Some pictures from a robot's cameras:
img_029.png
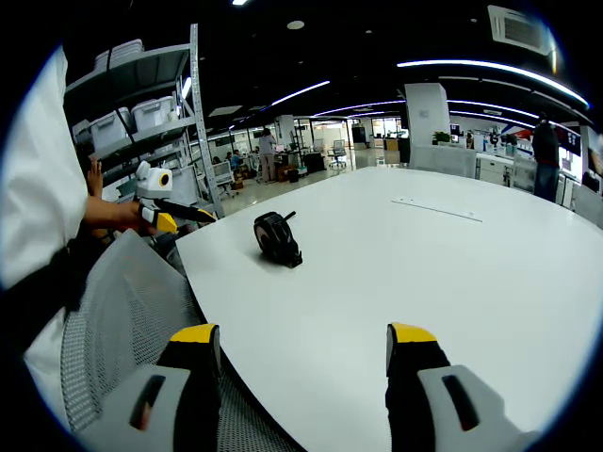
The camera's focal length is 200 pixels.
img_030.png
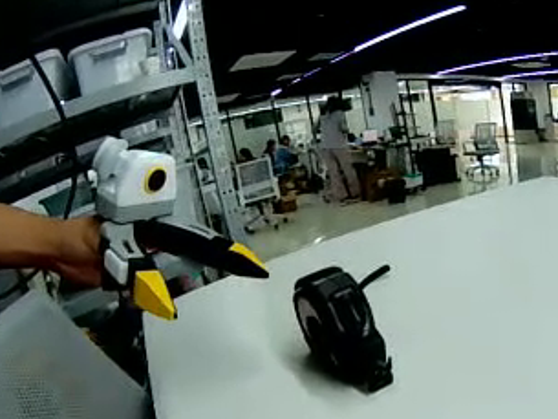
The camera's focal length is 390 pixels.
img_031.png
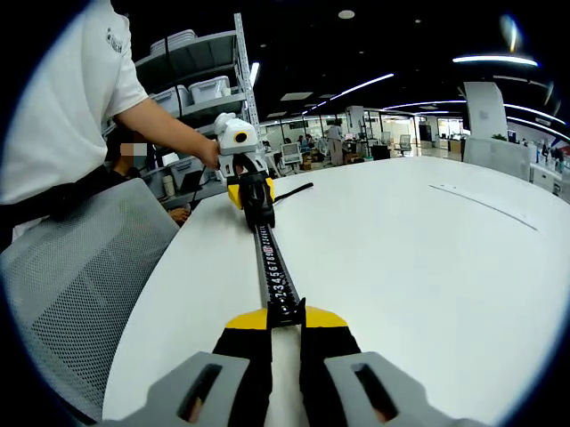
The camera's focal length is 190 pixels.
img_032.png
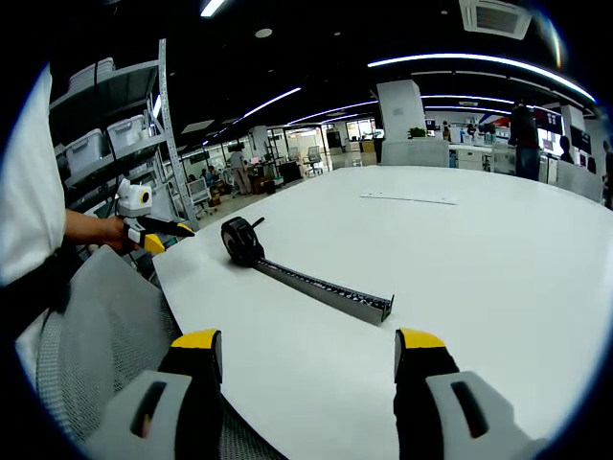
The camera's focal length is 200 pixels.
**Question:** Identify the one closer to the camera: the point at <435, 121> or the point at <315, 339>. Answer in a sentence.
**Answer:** The point at <315, 339> is closer to the camera.

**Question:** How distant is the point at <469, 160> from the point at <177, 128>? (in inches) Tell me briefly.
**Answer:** Roughly 250.2 in in a straight line.

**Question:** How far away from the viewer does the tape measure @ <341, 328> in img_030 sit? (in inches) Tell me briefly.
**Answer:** Close to 11.4 in.

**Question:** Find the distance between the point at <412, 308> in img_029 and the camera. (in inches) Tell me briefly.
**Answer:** About 8.6 in from the camera.

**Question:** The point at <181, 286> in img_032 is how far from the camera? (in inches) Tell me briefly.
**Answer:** Close to 13.4 in.

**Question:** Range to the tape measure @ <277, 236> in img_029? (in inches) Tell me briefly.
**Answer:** Somewhere near 13.6 in.

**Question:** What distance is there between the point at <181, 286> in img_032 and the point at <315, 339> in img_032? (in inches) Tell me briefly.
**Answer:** 12.0 in

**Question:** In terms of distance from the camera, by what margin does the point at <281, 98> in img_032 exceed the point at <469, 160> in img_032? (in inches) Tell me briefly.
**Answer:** Roughly 83.7 in farther from the camera.

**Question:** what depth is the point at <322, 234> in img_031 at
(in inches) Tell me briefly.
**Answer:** About 9.7 in.

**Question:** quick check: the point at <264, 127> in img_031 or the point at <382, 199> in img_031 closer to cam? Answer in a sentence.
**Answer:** The point at <382, 199> in img_031 is nearer.

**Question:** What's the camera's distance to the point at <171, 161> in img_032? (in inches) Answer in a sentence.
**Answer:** It's roughly 34.1 in from the lens.

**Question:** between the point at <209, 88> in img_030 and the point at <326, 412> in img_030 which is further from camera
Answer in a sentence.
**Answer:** The point at <209, 88> in img_030 is further.

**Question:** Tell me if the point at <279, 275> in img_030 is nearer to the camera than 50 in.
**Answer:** Yes

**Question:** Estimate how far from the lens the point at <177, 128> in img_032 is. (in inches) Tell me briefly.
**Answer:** Close to 153.0 in.

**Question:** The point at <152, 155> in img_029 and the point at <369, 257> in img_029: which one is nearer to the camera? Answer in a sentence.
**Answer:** The point at <369, 257> in img_029 is the nearer one.

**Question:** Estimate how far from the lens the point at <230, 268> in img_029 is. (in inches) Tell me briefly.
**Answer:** 14.8 in or so.

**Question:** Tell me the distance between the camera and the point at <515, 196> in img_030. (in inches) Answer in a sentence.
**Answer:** It's 31.9 in away.

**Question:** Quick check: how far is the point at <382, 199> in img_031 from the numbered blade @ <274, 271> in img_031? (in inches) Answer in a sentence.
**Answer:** I get 10.2 in.

